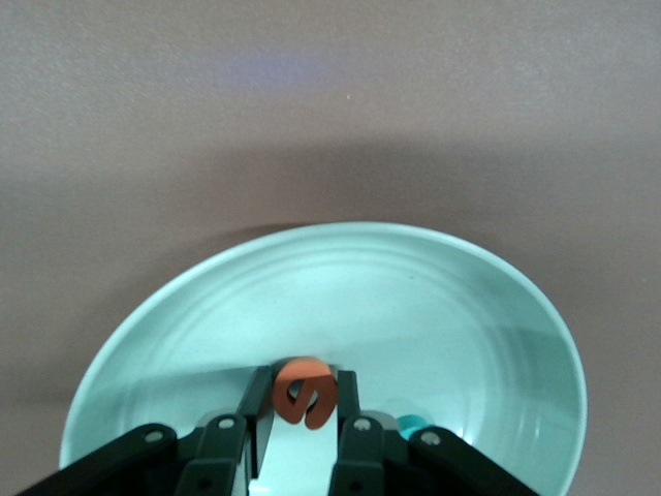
[request] What is the depth value of the spot at pixel (497,202) in cm? Answer in JSON.
[reply] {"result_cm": 15.6}
[request] Please report the distance between the lens and the spot at pixel (46,353). (in cm) Answer in JSON.
[reply] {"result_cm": 14.7}
[request] Distance of the spot at pixel (88,320) from the lens in cm? Answer in JSON.
[reply] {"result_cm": 14.6}
[request] Roughly how far is the spot at pixel (589,262) from the spot at pixel (497,202) in the actual scene in cm? Answer in JSON.
[reply] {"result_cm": 5.4}
[request] Who's farther from the camera here, the spot at pixel (92,138) or the spot at pixel (589,262)? Answer in JSON.
[reply] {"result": "spot at pixel (589,262)"}
[request] How far off is the spot at pixel (169,273) from whoever took this picture in cm? Answer in JSON.
[reply] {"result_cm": 14.6}
[request] What's the distance from my viewpoint to the spot at pixel (239,174) in cm? Answer in JSON.
[reply] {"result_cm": 13.9}
